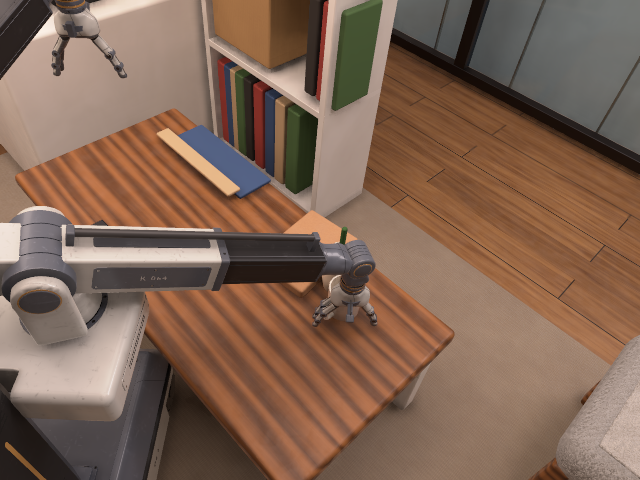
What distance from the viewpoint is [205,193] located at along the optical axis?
162.5cm

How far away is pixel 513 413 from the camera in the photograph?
1665 millimetres

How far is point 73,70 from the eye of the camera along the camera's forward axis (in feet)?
5.819

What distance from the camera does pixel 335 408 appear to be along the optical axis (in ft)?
3.910

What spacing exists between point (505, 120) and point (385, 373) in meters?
1.990

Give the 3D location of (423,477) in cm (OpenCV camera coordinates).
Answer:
(30.4, 69.8, 151.2)

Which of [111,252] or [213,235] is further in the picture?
[213,235]

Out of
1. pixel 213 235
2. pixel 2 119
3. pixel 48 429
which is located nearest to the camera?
pixel 213 235

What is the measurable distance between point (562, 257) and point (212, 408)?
161.9 cm

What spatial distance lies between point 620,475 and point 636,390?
0.233 m

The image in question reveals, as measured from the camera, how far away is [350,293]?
3.843 ft

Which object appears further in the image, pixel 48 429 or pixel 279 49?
pixel 279 49

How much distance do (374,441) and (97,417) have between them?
0.946 m

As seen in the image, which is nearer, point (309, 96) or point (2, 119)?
point (309, 96)

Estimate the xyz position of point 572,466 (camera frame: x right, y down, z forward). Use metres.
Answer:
(0.593, 0.532, 1.208)

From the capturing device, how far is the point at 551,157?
8.506ft

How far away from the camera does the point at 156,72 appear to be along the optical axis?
6.615 feet

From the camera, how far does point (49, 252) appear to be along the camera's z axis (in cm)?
79.0

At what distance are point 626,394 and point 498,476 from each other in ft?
1.525

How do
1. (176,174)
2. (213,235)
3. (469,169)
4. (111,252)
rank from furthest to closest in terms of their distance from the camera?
(469,169)
(176,174)
(213,235)
(111,252)

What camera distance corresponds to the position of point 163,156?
172.6cm

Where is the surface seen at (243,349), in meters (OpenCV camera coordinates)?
(-0.190, 0.271, 1.274)

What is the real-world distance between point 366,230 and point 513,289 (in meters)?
0.625
